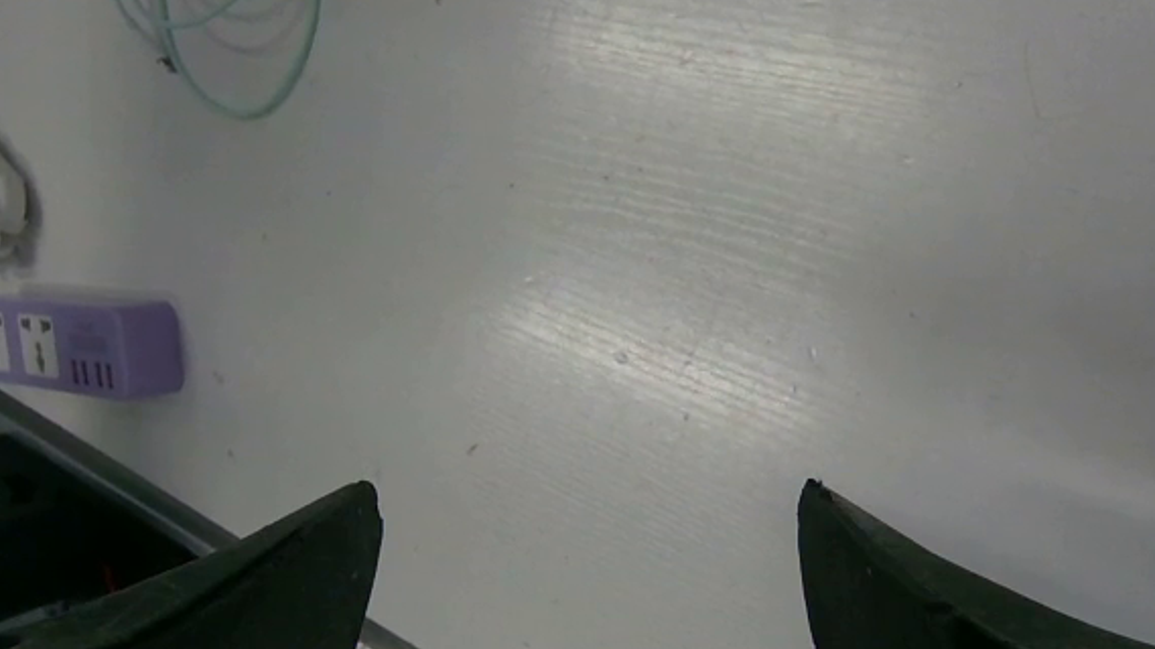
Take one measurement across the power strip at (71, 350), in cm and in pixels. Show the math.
True size ~ 5.1 cm
Endpoints: (71, 299), (71, 392)
Size in the image = 392 - 299 = 93 px
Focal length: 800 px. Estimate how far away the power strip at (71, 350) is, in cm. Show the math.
Depth = focal length * true size / size in the image = 800 * 5.1 / 93 = 43.9 cm
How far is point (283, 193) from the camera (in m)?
0.37
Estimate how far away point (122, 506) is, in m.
0.47
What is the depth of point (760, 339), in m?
0.27
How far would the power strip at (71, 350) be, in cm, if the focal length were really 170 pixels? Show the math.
Depth = focal length * true size / size in the image = 170 * 5.1 / 93 = 9.3 cm
